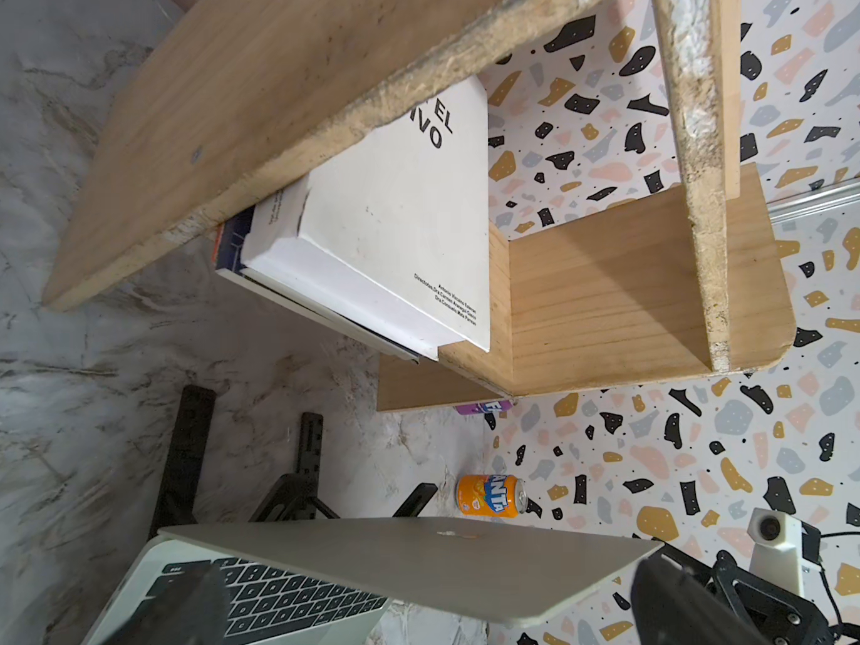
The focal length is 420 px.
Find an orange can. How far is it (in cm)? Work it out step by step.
Position in the image: (488, 493)
Edge pixels: (456, 496), (527, 496)
Apparent size = 527 - 456 = 71 px
Actual size ≈ 12.1 cm
Depth = focal length * actual size / apparent size = 420 * 12.1 / 71 = 71.6 cm
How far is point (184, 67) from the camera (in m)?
0.276
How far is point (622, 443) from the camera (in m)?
0.794
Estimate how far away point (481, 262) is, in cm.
29.9
